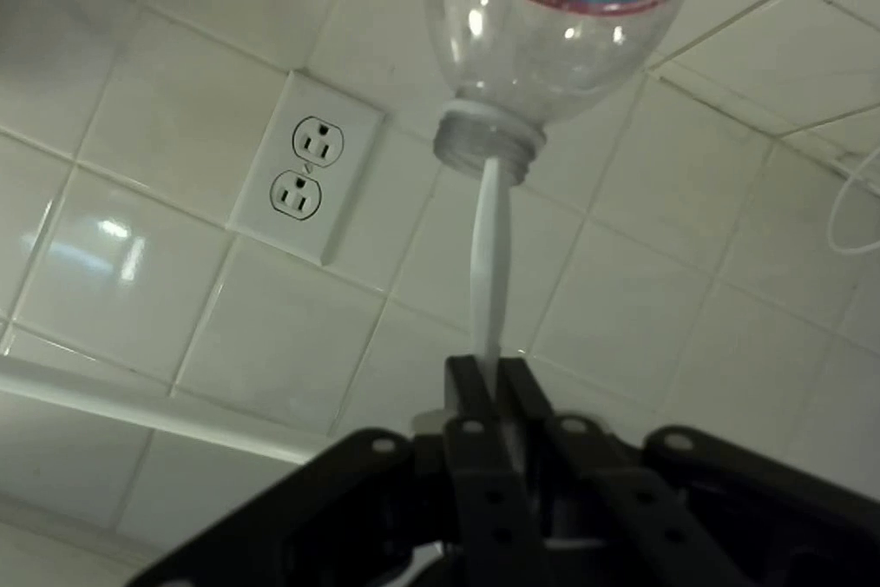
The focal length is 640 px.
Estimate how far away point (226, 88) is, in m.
0.42
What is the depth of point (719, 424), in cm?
48.3
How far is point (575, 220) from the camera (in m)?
0.46
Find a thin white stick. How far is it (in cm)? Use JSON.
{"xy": [491, 253], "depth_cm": 17.1}
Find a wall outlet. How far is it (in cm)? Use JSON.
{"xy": [306, 168], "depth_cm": 42.5}
